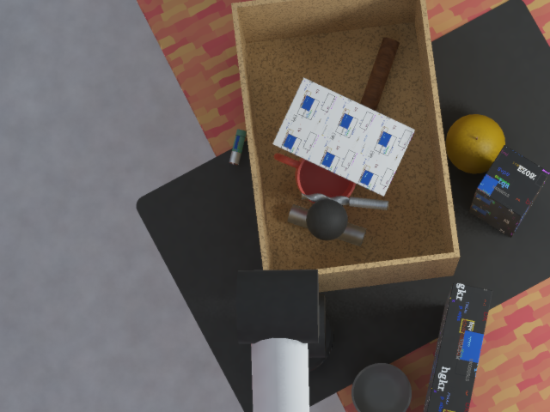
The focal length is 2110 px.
Give an estimate of the distance between the spot at pixel (350, 21) and the battery at (237, 147). [feet]
About 0.8 ft.
Which is the closer of the two, the battery at (237, 147) or the spot at pixel (250, 287)?
Pretty sure it's the spot at pixel (250, 287).
does the box at (344, 136) sit closer to the lens than the spot at pixel (255, 281) does
Write 1 for yes and 0 for no.
0
